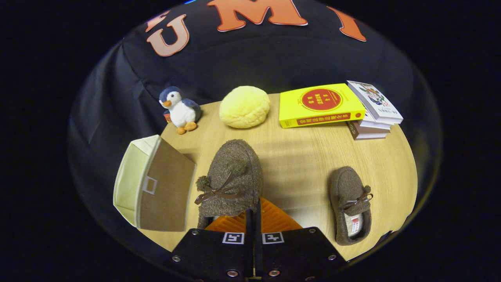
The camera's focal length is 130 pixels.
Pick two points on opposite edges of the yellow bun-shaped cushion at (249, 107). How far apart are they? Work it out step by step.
Real span ≈ 14.8 cm
Opposite edges: (219, 107), (269, 107)
Span in pixels = 269 - 219 = 50 px
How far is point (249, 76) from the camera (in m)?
0.507
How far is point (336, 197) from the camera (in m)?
0.200
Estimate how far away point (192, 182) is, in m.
0.338
